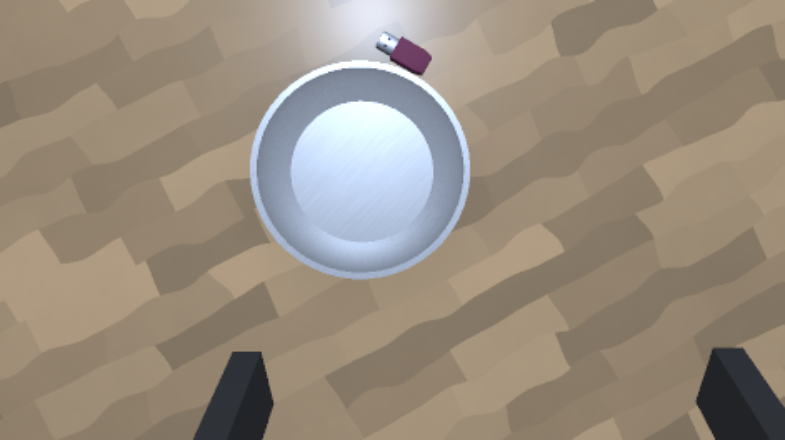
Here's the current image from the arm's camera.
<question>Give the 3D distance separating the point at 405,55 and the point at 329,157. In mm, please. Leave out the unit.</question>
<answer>84</answer>
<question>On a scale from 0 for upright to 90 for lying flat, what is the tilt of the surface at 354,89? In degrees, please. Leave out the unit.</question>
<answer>60</answer>
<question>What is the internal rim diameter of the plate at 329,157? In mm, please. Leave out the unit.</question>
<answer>130</answer>
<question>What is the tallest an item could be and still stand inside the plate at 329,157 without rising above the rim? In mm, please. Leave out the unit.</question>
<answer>14</answer>
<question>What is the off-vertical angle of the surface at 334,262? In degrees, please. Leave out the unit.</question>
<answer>49</answer>
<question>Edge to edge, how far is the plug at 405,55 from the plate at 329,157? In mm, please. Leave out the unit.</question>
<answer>10</answer>
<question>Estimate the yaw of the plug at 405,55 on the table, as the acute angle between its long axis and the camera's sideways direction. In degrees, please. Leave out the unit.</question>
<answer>29</answer>
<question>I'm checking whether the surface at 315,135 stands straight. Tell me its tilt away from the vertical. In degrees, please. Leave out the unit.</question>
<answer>90</answer>
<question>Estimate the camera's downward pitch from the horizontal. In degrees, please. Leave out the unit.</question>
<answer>89</answer>
